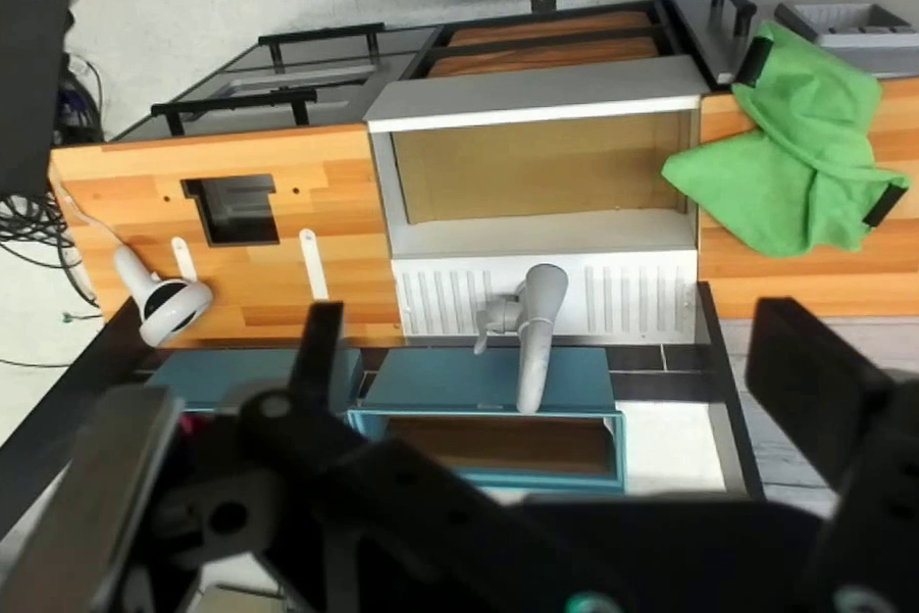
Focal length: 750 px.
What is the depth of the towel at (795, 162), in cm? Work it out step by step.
Actual size ≈ 18.7 cm
Edges: (740, 241), (860, 71)
Size in pixels = sqrt((860 - 740)^2 + (241 - 71)^2) = 208 px
Depth = focal length * actual size / size in pixels = 750 * 18.7 / 208 = 67.4 cm
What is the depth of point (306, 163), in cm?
84.2
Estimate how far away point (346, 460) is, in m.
0.094
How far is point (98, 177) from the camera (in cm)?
91.0
